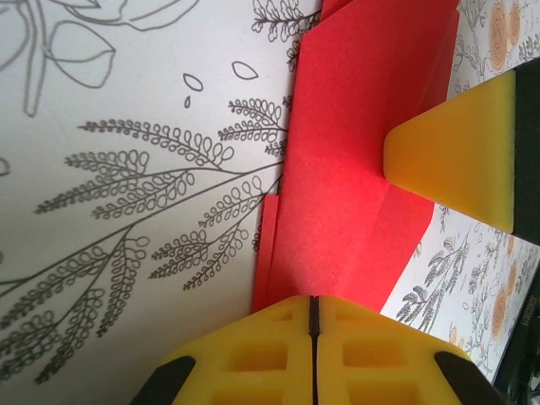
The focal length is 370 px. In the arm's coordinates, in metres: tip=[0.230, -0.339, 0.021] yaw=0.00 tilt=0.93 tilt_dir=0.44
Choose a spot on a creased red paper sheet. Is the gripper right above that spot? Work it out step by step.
Creased red paper sheet: at (353, 139)
Spot straight below the gripper: (292, 305)
Gap right in the picture ≈ 0.017 m
Gap up in the picture ≈ 0.044 m
Picture right, in the arm's axes = (cos(yaw), sin(yaw)) = (cos(0.00), sin(0.00)) = (1.000, 0.000)
Picture up, in the arm's axes = (-sin(yaw), cos(yaw)) = (0.000, 1.000)
Move = gap right * picture right + gap up * picture up = 0.017 * (1.000, 0.000) + 0.044 * (0.000, 1.000) = (0.017, 0.044) m
New position = tip + move = (0.230, -0.339) + (0.017, 0.044) = (0.247, -0.295) m
Length of the move = sqrt(0.017^2 + 0.044^2) = 0.047 m
Lined up (within 0.02 m)? 0.047 >= 0.02, so no
